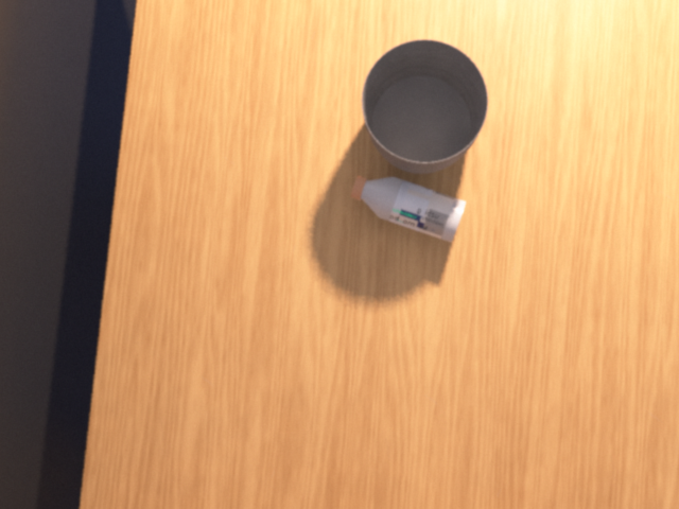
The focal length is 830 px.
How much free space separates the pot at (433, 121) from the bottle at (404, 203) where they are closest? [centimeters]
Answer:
1.3
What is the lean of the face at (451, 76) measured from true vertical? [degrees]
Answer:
8
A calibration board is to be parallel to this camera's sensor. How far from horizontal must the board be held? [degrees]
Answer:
6
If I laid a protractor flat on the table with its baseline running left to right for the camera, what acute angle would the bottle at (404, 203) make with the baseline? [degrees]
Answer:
20
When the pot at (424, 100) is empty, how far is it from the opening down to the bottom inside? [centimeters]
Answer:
11.5
